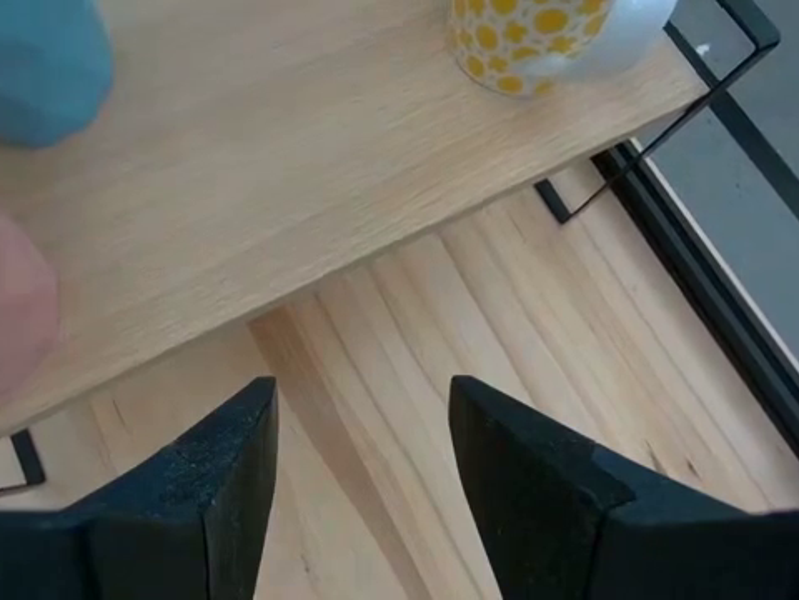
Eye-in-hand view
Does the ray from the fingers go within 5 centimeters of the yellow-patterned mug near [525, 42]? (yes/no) no
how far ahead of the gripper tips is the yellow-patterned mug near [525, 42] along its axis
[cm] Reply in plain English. 12.6 centimeters from the fingertips.
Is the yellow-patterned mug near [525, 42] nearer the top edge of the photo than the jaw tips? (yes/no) Yes.
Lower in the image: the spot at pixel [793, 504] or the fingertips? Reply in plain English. In the image, the spot at pixel [793, 504] appears lower than the fingertips.
